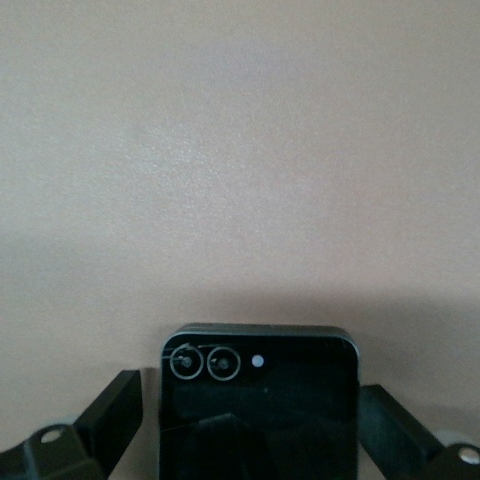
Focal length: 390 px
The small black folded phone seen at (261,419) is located 28 millimeters from the end effector's fingertips.
